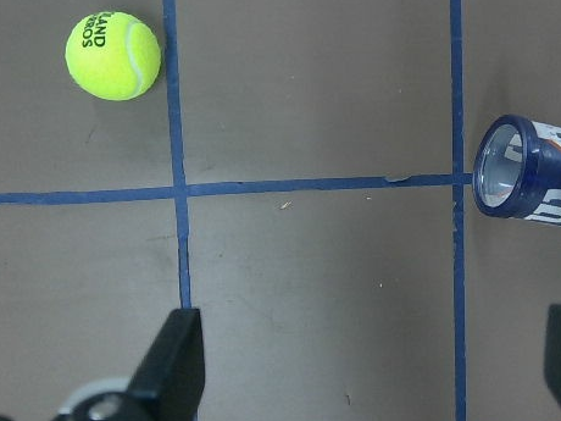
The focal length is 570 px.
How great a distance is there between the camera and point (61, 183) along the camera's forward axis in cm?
48.2

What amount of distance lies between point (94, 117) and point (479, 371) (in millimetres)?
400

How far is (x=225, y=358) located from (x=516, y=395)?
0.868 feet

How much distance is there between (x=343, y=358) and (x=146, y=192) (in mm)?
222

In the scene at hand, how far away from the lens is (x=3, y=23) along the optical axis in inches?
18.39

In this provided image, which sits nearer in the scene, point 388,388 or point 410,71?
point 410,71

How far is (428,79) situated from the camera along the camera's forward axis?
47.3 centimetres

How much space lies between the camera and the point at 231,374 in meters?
0.502

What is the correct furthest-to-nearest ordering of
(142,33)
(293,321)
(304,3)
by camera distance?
1. (293,321)
2. (304,3)
3. (142,33)

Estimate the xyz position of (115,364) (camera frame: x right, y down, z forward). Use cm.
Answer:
(-13.9, 13.0, 50.0)

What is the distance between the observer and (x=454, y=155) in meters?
0.481

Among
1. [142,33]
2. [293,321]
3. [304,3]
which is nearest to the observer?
[142,33]

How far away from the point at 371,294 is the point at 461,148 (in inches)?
5.91

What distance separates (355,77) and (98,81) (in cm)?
20.4

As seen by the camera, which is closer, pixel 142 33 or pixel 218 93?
pixel 142 33

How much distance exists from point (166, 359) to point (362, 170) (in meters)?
0.380

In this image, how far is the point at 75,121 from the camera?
0.476 metres

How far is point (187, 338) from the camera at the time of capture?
0.130m

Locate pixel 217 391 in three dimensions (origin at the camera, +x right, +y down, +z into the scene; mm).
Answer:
(-54, 156, 504)

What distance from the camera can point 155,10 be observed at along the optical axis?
46.6cm

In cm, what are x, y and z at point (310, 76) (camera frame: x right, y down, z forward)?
(2.5, -11.3, 47.3)

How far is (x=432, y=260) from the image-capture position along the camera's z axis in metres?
0.491

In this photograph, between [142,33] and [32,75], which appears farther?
[32,75]
